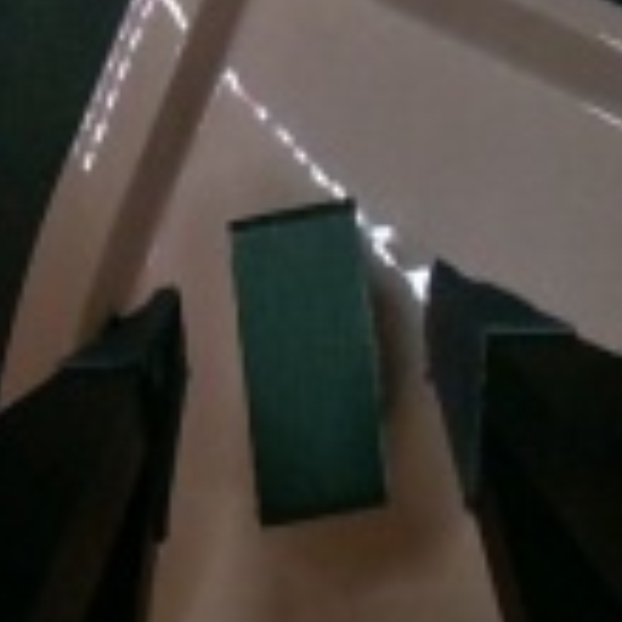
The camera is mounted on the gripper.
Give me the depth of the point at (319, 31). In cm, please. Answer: 18.2 centimeters
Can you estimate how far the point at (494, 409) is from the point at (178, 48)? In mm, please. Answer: 88 millimeters
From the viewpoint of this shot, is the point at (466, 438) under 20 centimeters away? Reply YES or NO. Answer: YES
